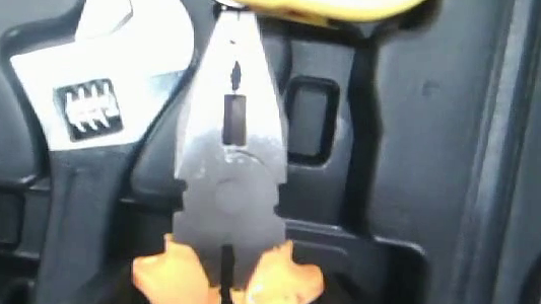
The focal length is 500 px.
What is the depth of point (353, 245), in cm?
14.5
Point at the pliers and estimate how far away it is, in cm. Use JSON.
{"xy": [230, 160], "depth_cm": 11.3}
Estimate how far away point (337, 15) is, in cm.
13.2
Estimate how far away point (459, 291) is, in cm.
13.8
